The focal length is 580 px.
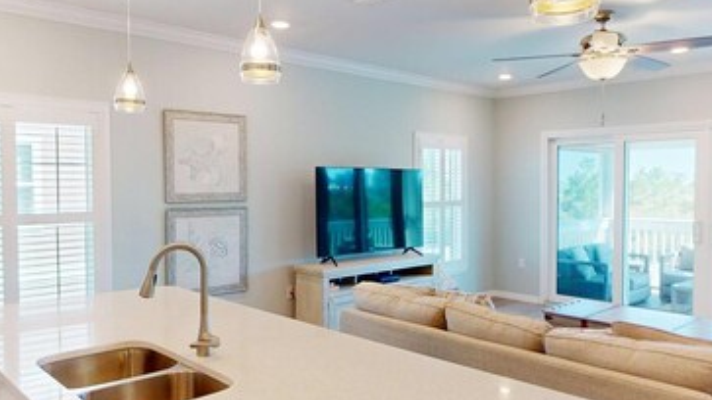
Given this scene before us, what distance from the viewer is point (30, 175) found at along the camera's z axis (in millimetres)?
3920

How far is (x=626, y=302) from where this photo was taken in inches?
255

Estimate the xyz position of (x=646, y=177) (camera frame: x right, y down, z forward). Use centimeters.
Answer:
(317, -25, 630)

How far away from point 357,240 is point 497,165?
2779 mm

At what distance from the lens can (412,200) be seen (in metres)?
6.18

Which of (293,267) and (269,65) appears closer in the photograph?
(269,65)

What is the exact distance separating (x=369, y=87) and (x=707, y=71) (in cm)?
337

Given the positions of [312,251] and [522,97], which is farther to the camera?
[522,97]

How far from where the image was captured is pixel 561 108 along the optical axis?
22.6 feet

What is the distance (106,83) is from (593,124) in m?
5.08

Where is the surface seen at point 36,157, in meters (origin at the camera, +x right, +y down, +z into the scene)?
(-2.13, -0.28, 3.95)

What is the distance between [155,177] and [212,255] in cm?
80

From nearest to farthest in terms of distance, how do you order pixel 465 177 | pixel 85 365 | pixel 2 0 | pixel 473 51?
1. pixel 85 365
2. pixel 2 0
3. pixel 473 51
4. pixel 465 177

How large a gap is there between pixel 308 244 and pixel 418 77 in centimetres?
233

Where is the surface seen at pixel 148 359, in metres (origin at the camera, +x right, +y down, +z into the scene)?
(-0.76, 0.58, 2.15)

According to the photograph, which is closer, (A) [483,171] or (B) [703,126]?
(B) [703,126]

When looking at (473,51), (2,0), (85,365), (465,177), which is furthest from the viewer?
(465,177)

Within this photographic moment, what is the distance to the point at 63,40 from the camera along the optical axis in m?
4.09

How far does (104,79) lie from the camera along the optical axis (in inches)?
168

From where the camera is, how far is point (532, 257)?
7209 mm

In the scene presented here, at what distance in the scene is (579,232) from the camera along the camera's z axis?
6903 millimetres

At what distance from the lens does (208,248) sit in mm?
4823

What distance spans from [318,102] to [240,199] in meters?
1.27
